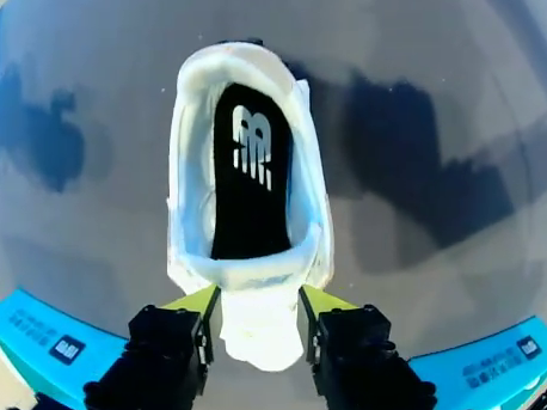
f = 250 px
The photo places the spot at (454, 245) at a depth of 23cm.
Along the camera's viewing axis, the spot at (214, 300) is 10cm out.
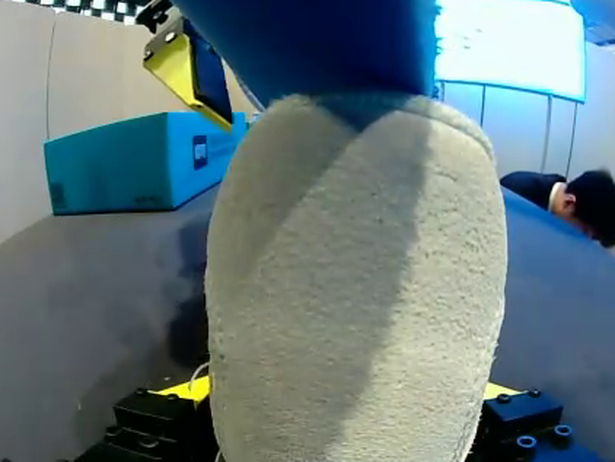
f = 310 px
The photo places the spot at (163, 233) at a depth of 33cm.
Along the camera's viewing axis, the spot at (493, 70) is 130cm out.
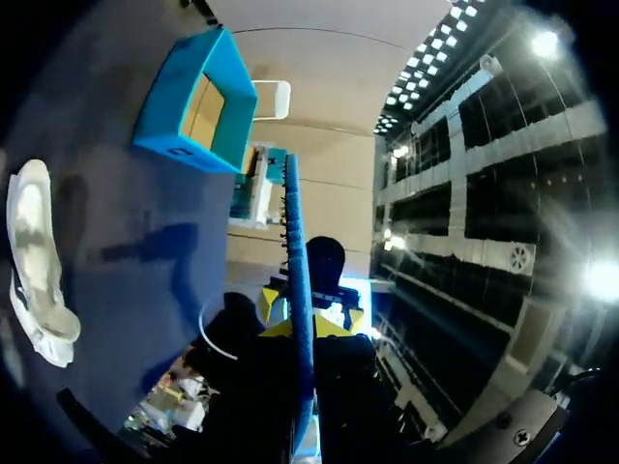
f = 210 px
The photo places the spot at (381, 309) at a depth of 591cm.
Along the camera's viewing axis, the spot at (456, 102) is 314cm out.
